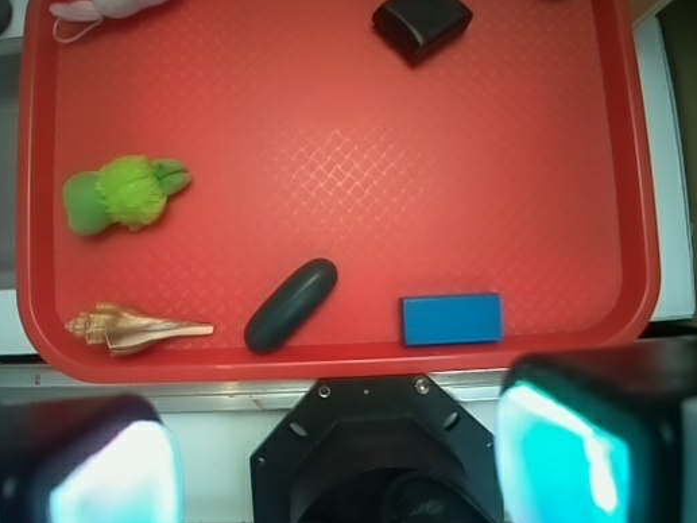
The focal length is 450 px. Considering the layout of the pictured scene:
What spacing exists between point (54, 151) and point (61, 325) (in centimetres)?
11.7

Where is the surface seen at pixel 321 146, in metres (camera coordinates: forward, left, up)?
(0.292, 0.018, 0.076)

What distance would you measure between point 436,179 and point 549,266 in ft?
0.307

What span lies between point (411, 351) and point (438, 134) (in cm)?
14.3

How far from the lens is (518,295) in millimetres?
289

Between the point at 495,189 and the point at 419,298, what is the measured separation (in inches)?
3.54

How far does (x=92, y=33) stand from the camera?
29.5 centimetres

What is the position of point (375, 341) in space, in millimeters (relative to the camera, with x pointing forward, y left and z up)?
(286, -17, -51)

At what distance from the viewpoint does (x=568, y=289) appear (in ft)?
0.950

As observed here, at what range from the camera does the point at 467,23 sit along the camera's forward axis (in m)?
0.291

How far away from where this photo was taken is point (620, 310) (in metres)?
0.284

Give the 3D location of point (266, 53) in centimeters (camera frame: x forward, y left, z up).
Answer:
(29.5, 5.5, 14.0)

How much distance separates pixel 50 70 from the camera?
0.944 ft

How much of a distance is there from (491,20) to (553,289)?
0.615 feet

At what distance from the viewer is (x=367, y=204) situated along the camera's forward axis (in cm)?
29.1

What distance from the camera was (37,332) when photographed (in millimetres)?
265

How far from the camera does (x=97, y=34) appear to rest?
29.5 cm

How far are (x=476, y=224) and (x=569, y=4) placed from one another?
0.570 feet
